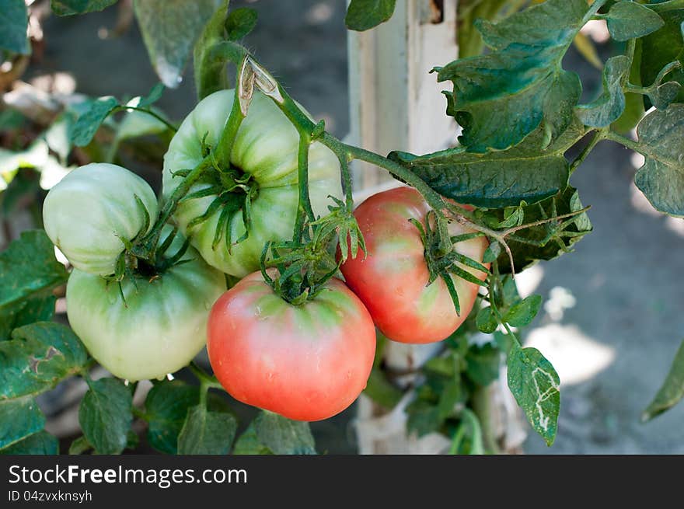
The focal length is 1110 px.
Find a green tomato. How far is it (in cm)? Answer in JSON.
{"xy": [263, 174], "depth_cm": 51.4}
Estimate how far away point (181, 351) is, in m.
0.547
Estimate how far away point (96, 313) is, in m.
0.537
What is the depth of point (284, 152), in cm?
51.0
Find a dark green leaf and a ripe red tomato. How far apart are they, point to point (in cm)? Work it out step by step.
Dark green leaf: at (490, 175), depth ≈ 50.7 cm
Ripe red tomato: at (291, 348), depth ≈ 47.9 cm
Difference across the image ≈ 11.8 cm
Depth difference = 50.7 - 47.9 = 2.8 cm
Straight-line distance = √(difference across the image² + depth difference²) = √(11.8² + 2.8²) = 12.1 cm
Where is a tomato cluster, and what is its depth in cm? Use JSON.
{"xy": [233, 242], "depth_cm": 51.4}
